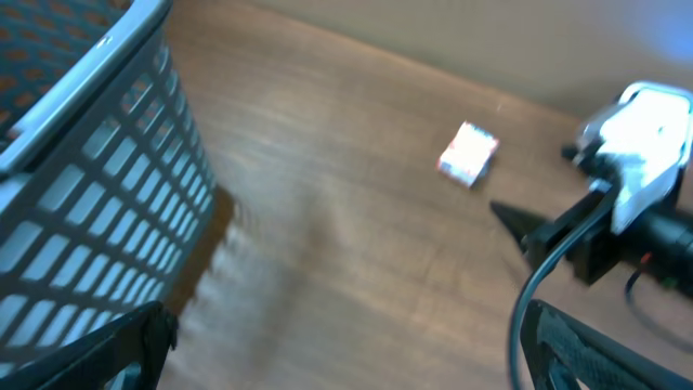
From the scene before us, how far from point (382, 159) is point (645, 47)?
34.6 centimetres

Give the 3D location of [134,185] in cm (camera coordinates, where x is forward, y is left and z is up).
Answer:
(25.3, 15.4, 0.7)

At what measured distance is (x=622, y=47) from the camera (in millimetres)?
433

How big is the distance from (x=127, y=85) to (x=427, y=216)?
0.348 m

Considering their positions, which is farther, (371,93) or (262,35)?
(262,35)

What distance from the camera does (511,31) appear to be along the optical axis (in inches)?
18.78

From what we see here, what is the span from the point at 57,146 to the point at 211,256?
27.5 cm

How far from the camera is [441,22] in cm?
50.7

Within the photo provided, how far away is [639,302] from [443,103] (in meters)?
0.352

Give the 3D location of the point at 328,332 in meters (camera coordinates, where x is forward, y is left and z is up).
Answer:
(0.386, 0.020, -0.150)

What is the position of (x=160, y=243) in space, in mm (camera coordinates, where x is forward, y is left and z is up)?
(318, 169, -43)

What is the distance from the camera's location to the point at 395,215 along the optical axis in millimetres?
448

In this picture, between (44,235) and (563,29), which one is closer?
(44,235)

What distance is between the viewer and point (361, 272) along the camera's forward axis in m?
0.415

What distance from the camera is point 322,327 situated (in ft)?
1.270

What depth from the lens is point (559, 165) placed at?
48.7cm

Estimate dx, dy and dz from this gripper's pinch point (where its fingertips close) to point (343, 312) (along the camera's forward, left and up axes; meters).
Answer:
(0.299, 0.003, -0.097)

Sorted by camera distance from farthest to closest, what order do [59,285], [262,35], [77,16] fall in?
[262,35] → [77,16] → [59,285]

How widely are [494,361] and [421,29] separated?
1.508ft

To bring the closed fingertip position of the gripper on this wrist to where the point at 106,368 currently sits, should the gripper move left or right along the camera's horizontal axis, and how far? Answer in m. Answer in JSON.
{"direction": "left", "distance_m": 0.049}

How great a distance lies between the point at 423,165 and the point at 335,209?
0.138m

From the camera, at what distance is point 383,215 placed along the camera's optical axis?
44.7 cm

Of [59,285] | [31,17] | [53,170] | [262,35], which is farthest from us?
[262,35]

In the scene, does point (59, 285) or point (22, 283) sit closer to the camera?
point (22, 283)

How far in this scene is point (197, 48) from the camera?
0.566 meters

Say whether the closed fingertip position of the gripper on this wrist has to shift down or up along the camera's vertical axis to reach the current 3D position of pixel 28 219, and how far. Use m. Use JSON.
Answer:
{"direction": "up", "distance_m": 0.022}

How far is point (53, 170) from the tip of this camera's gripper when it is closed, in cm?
17.9
